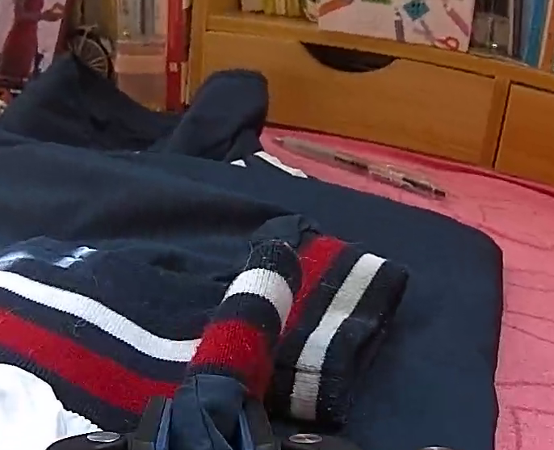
point <422, 281> z-depth: 254 mm
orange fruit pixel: Orange fruit not found
viewer distance to the pen: 425 mm
point <177, 250> depth from viewpoint: 224 mm
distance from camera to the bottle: Not in view
